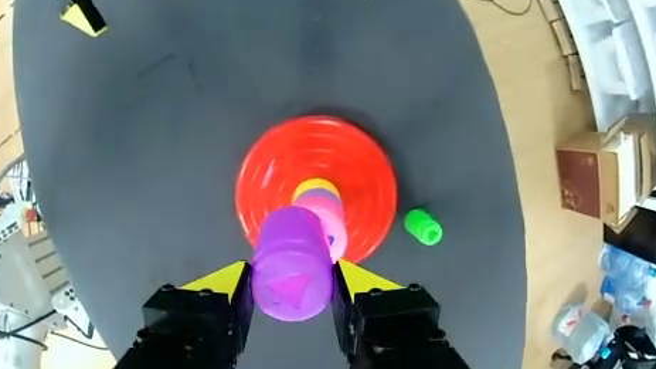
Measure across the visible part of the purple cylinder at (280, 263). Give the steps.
Real size ≈ 2.9 cm
Edges: (252, 263), (330, 263)
Size in pixels = 330 − 252 = 78 px
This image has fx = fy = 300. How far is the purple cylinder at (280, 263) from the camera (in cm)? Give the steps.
Depth = focal length × real size / size in pixels = 300 × 2.9 / 78 = 11.2 cm
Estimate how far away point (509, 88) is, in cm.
97.8
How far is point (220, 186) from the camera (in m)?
0.325
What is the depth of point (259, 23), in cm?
30.6
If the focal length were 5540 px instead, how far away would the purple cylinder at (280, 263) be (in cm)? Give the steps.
Depth = focal length × real size / size in pixels = 5540 × 2.9 / 78 = 206.0 cm
